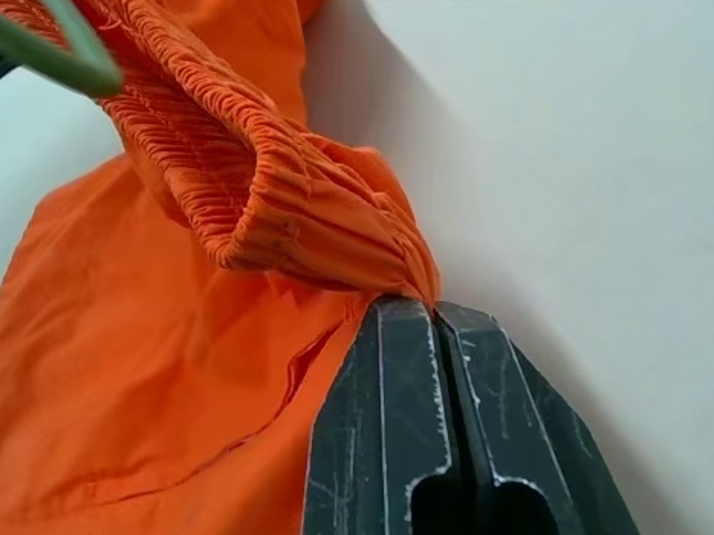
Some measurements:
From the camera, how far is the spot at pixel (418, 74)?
Around 25.3 cm.
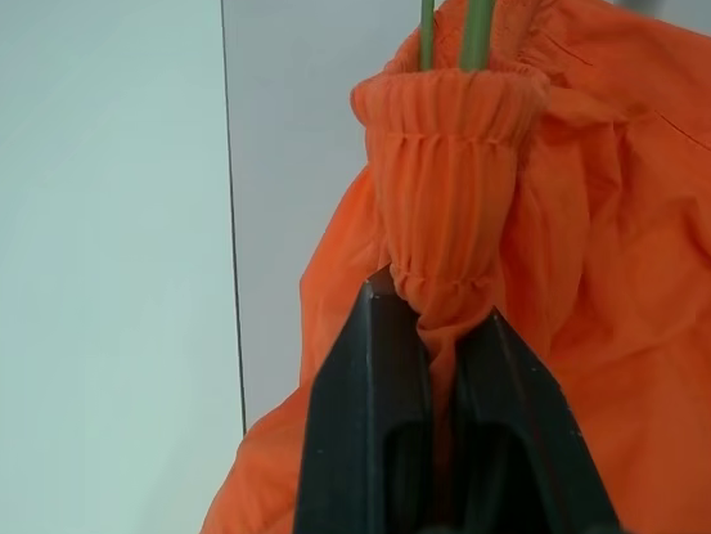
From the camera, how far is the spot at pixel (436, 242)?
Around 6.5 cm.
